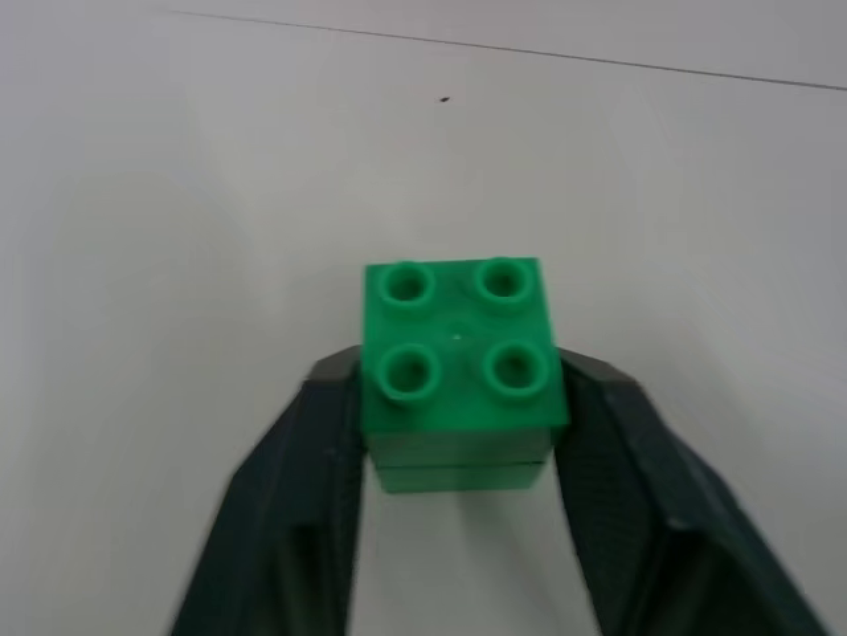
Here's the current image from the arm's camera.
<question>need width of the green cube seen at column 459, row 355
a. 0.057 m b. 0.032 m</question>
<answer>b</answer>
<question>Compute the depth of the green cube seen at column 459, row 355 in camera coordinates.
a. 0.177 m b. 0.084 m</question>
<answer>b</answer>
